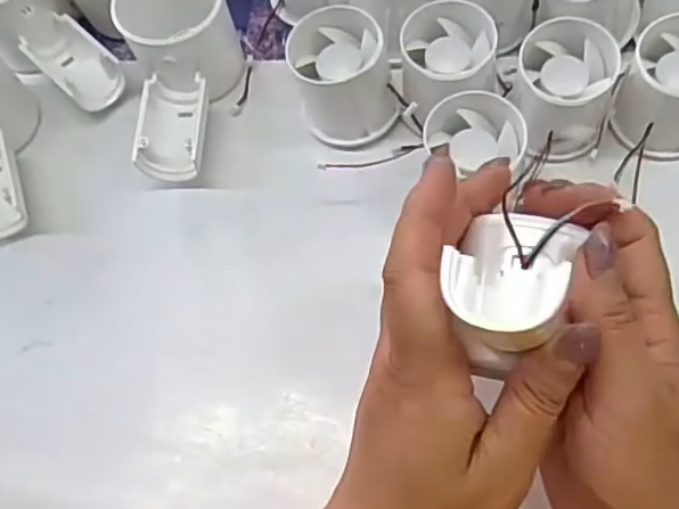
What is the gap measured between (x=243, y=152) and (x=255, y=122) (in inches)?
0.83

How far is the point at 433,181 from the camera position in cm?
21.9

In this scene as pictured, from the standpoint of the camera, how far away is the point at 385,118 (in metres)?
0.373

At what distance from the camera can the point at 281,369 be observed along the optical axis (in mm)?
333

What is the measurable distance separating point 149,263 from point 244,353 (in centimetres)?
7.6

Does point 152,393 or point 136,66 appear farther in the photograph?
point 136,66

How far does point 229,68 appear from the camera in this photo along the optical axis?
40.2 cm

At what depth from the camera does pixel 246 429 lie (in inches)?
12.64

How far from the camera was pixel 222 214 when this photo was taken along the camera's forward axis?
37.4 centimetres

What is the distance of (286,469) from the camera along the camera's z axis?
312mm

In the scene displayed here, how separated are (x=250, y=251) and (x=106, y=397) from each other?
10.5cm

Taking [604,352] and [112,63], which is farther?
[112,63]

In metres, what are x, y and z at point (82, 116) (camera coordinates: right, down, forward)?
(-0.151, -0.080, 0.415)

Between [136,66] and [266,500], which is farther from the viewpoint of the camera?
[136,66]

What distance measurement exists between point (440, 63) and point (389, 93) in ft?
0.106

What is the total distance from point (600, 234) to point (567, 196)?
2.0 cm

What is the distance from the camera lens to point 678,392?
0.208m

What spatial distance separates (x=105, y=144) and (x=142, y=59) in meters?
0.055

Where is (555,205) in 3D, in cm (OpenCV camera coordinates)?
(7.7, -1.7, 22.8)

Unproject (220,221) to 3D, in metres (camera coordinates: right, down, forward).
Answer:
(-0.064, -0.017, 0.372)

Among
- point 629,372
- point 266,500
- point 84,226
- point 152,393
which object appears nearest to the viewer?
point 629,372

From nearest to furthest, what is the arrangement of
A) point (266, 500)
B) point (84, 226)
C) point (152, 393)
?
1. point (266, 500)
2. point (152, 393)
3. point (84, 226)

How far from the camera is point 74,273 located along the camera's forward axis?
37.0cm
